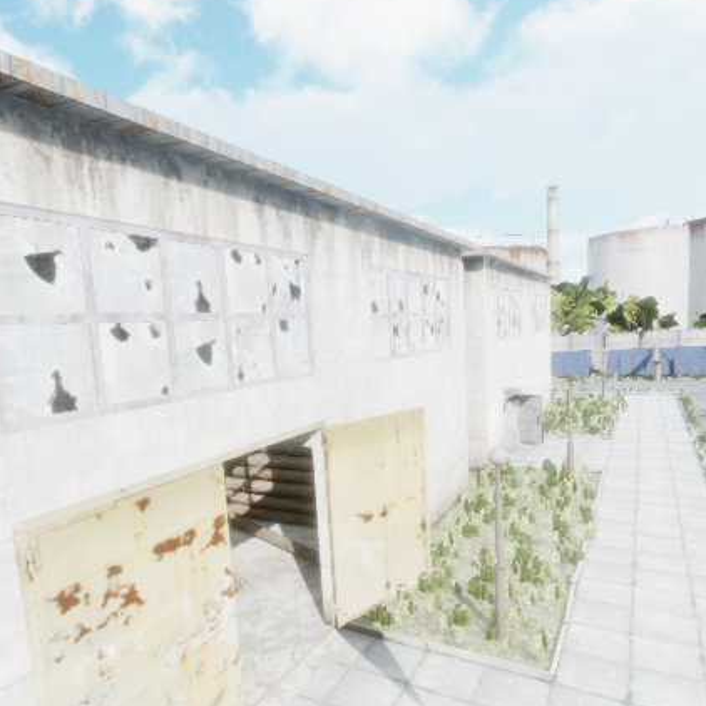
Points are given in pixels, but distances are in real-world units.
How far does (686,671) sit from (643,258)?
82.3m

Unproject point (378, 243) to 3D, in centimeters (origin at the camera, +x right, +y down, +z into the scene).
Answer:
(51, -232, 1208)

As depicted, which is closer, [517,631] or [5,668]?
[5,668]

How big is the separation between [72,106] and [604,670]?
10583mm

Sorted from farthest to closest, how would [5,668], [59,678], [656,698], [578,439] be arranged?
[578,439]
[656,698]
[59,678]
[5,668]

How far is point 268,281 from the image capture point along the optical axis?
27.7ft

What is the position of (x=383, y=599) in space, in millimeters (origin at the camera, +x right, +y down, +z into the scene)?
(607, 5031, 10495)

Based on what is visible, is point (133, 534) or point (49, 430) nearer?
point (49, 430)

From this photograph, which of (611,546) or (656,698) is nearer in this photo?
(656,698)

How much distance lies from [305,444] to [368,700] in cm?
1318

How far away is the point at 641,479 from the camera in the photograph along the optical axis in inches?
741

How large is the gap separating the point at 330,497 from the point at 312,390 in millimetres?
2015

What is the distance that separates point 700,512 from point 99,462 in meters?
16.2

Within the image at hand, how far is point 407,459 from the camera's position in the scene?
11.0 meters

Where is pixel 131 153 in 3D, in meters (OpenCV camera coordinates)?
(-2.53, -2.23, 6.10)

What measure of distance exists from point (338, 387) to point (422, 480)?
2.92m

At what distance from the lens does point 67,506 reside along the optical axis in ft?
16.5

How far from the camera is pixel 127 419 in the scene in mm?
5804

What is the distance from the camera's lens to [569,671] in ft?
27.8

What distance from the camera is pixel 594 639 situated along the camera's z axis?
934 centimetres

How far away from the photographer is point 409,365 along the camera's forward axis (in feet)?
44.3

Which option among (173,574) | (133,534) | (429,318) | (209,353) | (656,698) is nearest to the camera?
(133,534)

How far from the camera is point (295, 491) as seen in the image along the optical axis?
15352mm
